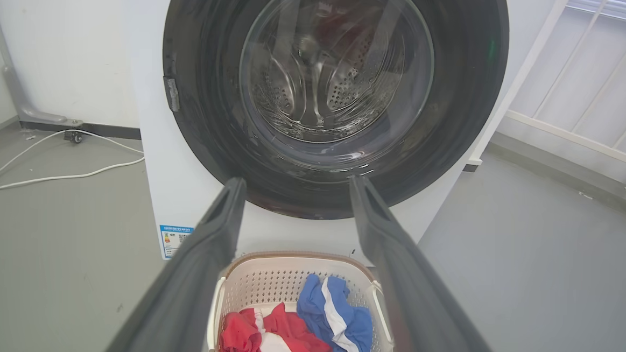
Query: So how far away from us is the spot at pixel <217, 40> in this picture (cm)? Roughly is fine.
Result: around 35 centimetres
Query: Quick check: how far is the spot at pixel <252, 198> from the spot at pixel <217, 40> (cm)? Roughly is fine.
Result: around 26 centimetres
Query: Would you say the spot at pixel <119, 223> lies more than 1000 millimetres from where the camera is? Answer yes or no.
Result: no
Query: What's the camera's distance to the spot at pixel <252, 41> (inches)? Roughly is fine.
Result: around 15 inches
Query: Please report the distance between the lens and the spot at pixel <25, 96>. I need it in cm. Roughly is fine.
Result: around 88 centimetres
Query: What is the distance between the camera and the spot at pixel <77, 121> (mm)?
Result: around 955 millimetres
